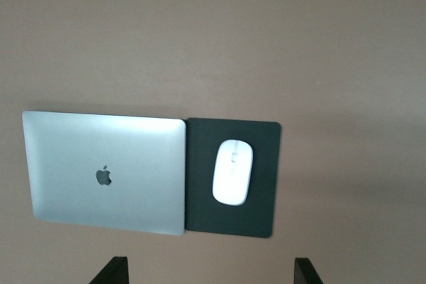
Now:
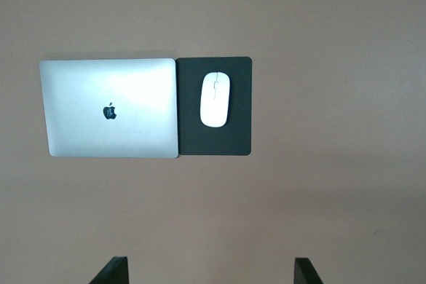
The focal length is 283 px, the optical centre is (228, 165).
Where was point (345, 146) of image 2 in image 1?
[391, 238]
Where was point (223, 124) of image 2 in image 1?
[240, 202]
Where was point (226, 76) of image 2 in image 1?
[248, 146]
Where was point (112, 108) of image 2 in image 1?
[107, 172]
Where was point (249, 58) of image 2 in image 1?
[278, 124]
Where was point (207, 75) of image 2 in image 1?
[224, 143]
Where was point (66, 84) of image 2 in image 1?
[54, 140]
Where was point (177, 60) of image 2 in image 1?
[188, 120]
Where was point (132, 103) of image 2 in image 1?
[130, 168]
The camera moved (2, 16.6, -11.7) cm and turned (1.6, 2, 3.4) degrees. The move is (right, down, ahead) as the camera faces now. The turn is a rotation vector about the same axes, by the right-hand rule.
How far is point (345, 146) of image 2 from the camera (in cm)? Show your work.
Match in image 1: (391, 238)
Lens distortion: small
With the camera's turn undone = (391, 238) rotated by (-1.6, -2, -3.4) degrees = (383, 236)
Disparity in y = 236 - 146 = 90 px
Pixels from centre = 236 - 165 = 71 px
Depth = (focal length * move down - pixels from centre * move ahead) / disparity = (283 * 16.6 - 71 * (-11.7)) / 90 = (4697.8 - (-830.7)) / 90 = 5528.5 / 90 = 61.4 cm
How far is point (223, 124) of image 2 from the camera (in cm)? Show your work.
Match in image 1: (240, 202)
Lens distortion: small
With the camera's turn undone = (240, 202) rotated by (-1.6, -2, -3.4) degrees = (233, 210)
Disparity in y = 210 - 124 = 86 px
Pixels from centre = 210 - 165 = 45 px
Depth = (focal length * move down - pixels from centre * move ahead) / disparity = (283 * 16.6 - 45 * (-11.7)) / 86 = (4697.8 - (-526.5)) / 86 = 5224.3 / 86 = 60.7 cm
